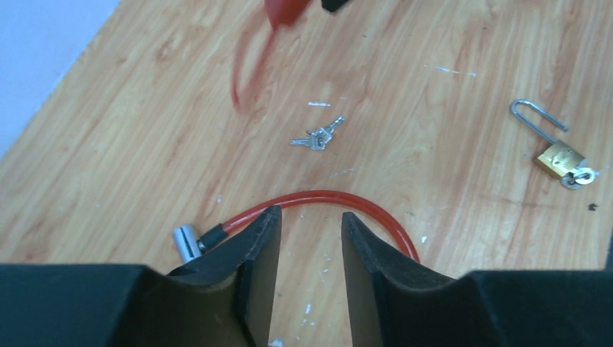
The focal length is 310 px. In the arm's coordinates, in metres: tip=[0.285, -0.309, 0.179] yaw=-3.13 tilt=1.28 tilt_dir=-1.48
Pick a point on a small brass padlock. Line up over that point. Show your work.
Small brass padlock: pixel (560, 160)
Spot straight below the gripper: (353, 262)
Error right in the image ≈ 0.189 m
Error up in the image ≈ 0.085 m
Image right, in the arm's axes = (cos(yaw), sin(yaw)) = (cos(-3.13), sin(-3.13)) = (-1.000, -0.012)
Image up, in the arm's axes = (-sin(yaw), cos(yaw)) = (0.012, -1.000)
Move = error right × image right + error up × image up = 0.189 × (-1.000, -0.012) + 0.085 × (0.012, -1.000) = (-0.188, -0.087) m
New position = tip + move = (0.285, -0.309) + (-0.188, -0.087) = (0.097, -0.396) m
Length of the move = √((-0.188)² + (-0.087)²) = 0.207 m
Lined up before moving (within 0.02 m)? 0.207 ≥ 0.02, so no
